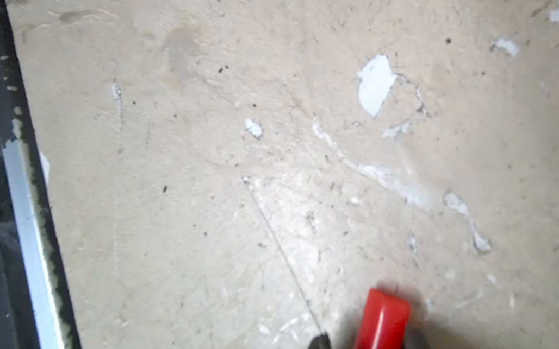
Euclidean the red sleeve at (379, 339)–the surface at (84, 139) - 5.1 inches.
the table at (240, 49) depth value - 5.2 inches.
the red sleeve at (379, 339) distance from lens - 3.7 inches.
